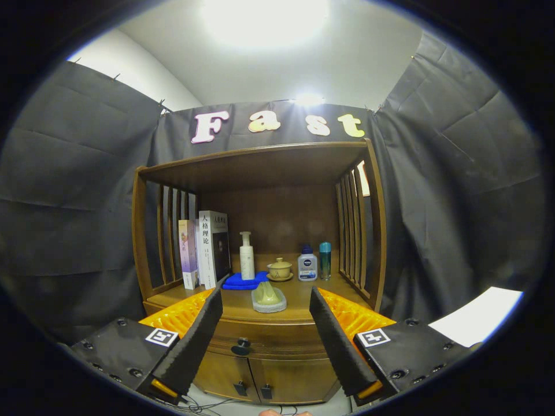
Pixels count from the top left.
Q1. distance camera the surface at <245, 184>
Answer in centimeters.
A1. Roughly 64.5 centimeters

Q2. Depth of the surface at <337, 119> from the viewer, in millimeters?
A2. Roughly 1360 millimeters

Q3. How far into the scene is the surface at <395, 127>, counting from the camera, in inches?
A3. Roughly 44.4 inches

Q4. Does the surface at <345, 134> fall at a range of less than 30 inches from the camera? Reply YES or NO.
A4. NO

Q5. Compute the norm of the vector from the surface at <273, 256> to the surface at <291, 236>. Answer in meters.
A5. Roughly 0.107 meters

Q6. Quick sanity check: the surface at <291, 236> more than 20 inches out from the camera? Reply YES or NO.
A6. YES

